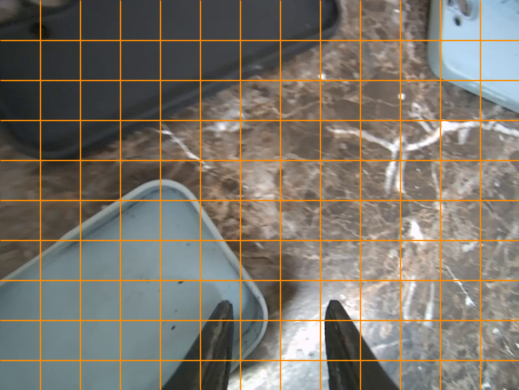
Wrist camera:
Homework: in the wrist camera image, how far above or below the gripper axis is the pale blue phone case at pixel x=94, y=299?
1.3 cm up
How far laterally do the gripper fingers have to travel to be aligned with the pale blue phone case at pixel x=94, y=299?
6.7 cm left
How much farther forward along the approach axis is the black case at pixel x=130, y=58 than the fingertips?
4.3 cm
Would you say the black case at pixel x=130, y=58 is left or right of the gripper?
left
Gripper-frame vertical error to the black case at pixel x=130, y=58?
8.8 cm up
